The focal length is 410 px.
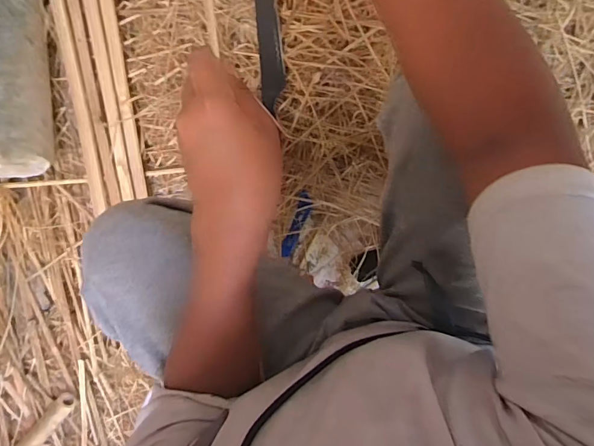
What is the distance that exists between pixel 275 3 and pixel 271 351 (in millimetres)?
551

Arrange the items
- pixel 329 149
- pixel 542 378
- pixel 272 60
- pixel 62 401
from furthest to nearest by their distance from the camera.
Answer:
1. pixel 62 401
2. pixel 329 149
3. pixel 272 60
4. pixel 542 378

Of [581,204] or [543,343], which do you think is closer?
[543,343]

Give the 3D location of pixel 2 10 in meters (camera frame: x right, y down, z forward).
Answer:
(-0.520, -0.374, 0.729)

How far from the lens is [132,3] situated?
76.9 centimetres

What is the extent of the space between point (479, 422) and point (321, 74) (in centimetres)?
64.6

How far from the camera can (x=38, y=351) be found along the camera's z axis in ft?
2.957

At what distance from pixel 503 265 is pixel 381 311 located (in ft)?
0.832

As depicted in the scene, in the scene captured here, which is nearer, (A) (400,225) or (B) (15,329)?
(A) (400,225)

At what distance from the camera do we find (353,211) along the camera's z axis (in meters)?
0.791

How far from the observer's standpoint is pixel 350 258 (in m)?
0.816

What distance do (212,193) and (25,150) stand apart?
655 mm

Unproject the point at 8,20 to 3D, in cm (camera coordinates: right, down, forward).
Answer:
(-51.1, -35.8, 73.3)

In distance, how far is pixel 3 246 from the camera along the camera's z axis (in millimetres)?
867

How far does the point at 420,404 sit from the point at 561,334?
0.084 m

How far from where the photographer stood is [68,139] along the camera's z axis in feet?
2.832

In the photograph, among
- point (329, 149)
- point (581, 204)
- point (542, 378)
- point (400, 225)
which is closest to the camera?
point (542, 378)

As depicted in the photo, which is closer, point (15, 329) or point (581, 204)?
point (581, 204)

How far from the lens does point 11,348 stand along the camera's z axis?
900 mm

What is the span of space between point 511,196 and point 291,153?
561 mm

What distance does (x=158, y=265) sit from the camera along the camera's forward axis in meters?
0.414

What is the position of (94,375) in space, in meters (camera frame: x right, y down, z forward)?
(-0.426, 0.321, 0.869)

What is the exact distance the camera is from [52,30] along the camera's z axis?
81.5cm
